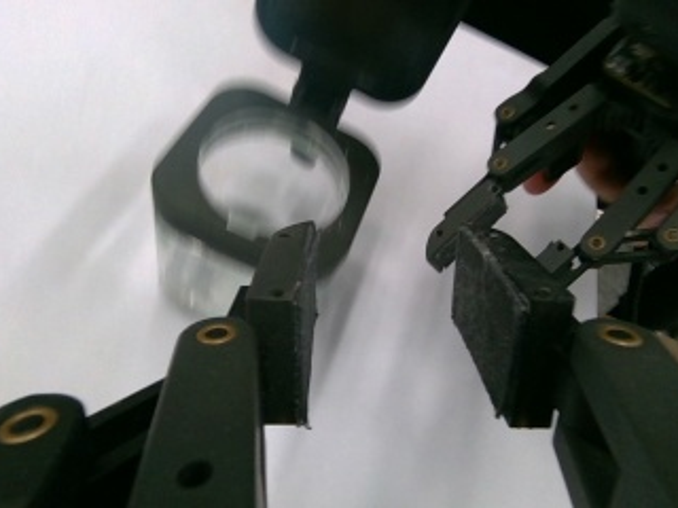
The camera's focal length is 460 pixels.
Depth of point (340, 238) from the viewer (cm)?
16.3 centimeters

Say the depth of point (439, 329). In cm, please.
25.6 centimeters

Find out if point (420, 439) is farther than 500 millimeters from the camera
no

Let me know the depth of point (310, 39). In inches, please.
6.9 inches

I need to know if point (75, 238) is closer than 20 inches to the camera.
yes

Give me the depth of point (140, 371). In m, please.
0.200 meters

